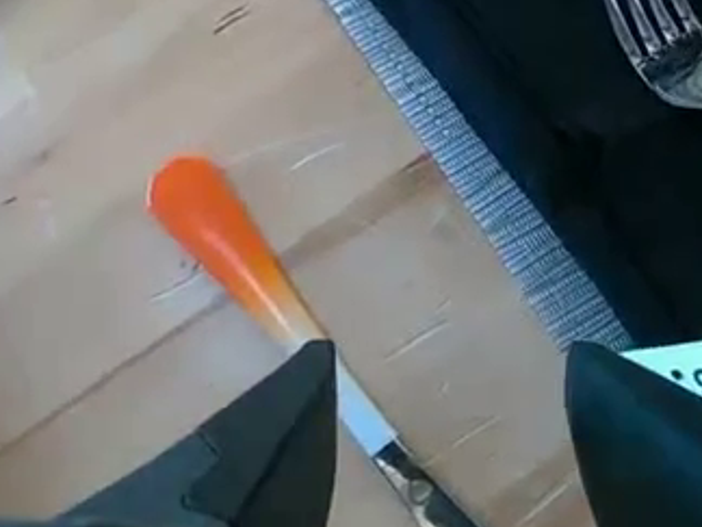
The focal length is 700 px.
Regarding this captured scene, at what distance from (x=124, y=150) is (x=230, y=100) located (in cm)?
3.6

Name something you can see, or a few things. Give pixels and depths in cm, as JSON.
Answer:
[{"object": "orange-handled knife", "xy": [230, 248], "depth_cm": 20.4}]

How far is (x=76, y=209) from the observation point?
0.710 feet

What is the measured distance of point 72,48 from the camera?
0.23 meters

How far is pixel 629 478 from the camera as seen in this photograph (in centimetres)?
8.3

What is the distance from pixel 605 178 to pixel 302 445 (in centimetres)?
12.1

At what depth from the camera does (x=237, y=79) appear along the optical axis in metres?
0.21

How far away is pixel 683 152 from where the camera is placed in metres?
0.17

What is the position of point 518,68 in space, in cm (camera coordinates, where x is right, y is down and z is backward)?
(4.3, -5.0, -17.6)

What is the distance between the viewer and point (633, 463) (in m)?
0.08

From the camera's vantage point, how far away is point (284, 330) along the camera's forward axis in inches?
7.87

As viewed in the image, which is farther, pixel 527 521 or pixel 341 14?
pixel 341 14

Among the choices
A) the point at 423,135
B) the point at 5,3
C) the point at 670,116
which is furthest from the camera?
the point at 5,3

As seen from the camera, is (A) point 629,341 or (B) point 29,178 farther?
(B) point 29,178

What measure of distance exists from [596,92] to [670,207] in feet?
0.11

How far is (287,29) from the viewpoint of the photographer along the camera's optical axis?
0.21 metres

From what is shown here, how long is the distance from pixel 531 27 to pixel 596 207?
0.05 m

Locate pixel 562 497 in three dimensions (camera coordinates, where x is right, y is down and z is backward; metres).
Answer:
(0.056, 0.061, -0.182)
